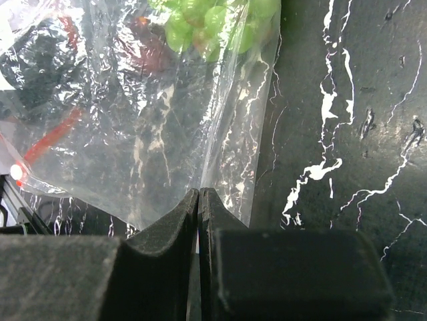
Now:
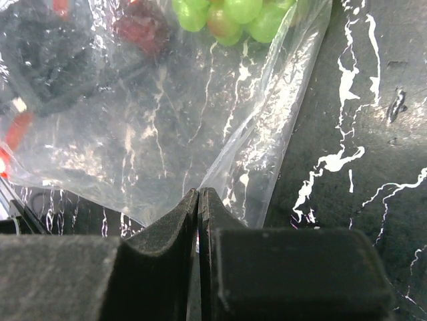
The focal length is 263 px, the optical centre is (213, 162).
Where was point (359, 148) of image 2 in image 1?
[337, 160]
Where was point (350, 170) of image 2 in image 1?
[330, 178]
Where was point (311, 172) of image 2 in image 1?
[297, 181]
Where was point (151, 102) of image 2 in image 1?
[159, 117]
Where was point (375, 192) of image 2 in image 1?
[351, 197]
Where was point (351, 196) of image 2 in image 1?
[331, 201]
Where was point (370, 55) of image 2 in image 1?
[346, 81]
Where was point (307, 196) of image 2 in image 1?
[294, 202]
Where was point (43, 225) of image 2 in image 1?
[51, 231]
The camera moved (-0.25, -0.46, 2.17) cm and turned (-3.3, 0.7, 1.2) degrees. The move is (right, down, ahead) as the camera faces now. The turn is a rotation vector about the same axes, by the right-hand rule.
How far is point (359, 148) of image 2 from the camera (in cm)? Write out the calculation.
Match in image 1: (337, 160)
Lens distortion: small
Corrected for the turn = (337, 160) rotated by (3.3, -0.7, -1.2) degrees = (333, 142)
Parallax in x = 333 - 359 = -26 px
Pixels from centre = 333 - 213 = 120 px
Depth = (focal length × move right - pixels from centre × move ahead) / parallax = (263 × (-0.25) - 120 × 2.17) / (-26) = (-65.75 - 260.4) / (-26) = -326.15 / (-26) = 12.5 cm
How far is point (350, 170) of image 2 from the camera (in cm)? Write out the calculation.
Match in image 1: (330, 178)
Lens distortion: small
Corrected for the turn = (330, 178) rotated by (3.3, -0.7, -1.2) degrees = (326, 160)
Parallax in x = 326 - 350 = -24 px
Pixels from centre = 326 - 213 = 113 px
Depth = (focal length × move right - pixels from centre × move ahead) / parallax = (263 × (-0.25) - 113 × 2.17) / (-24) = (-65.75 - 245.21) / (-24) = -310.96 / (-24) = 13.0 cm
